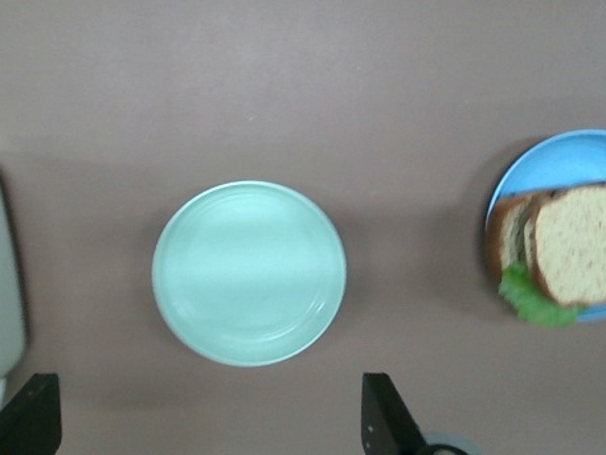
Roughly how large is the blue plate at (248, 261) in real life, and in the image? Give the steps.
Physical size ≈ 20.1 cm
Opposite edges: (152, 273), (344, 273)
Size in the image = 344 − 152 = 192 px
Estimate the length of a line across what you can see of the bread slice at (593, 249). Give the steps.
Physical size ≈ 10.8 cm
Opposite edges: (582, 187), (604, 302)
Size in the image = √((604 − 582)² + (302 − 187)²) = 117 px
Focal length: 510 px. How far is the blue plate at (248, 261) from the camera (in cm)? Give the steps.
Depth = focal length × physical size / size in the image = 510 × 20.1 / 192 = 53.4 cm
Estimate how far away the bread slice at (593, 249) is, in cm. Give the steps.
Depth = focal length × physical size / size in the image = 510 × 10.8 / 117 = 47.1 cm
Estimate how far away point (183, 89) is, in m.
0.530
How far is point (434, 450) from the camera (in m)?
0.107
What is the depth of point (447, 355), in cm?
56.4
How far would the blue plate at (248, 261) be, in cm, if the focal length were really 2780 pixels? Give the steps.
Depth = focal length × physical size / size in the image = 2780 × 20.1 / 192 = 291.0 cm
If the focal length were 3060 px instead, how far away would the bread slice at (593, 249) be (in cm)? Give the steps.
Depth = focal length × physical size / size in the image = 3060 × 10.8 / 117 = 282.5 cm
